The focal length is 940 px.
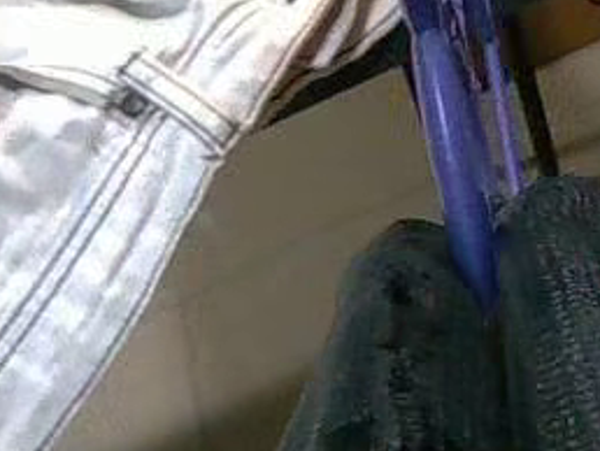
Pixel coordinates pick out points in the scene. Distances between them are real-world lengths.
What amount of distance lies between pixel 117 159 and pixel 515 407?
24.6 centimetres

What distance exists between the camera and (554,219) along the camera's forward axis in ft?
0.258

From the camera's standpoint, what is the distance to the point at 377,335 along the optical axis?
69mm

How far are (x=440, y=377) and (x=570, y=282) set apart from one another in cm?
1.3

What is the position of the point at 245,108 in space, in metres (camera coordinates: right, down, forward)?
(-0.016, -0.035, 0.285)

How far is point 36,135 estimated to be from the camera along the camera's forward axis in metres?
0.303

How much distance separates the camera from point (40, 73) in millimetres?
306

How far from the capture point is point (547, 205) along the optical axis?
3.19 inches

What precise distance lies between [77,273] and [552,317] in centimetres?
24.2

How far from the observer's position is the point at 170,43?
29.8 centimetres

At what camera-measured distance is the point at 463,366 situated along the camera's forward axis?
6.8cm

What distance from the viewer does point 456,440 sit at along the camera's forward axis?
0.061 m

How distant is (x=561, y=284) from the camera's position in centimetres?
7.0

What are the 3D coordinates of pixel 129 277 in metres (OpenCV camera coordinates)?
(-0.050, 0.015, 0.292)

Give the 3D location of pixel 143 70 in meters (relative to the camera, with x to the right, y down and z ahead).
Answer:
(-0.048, -0.048, 0.296)
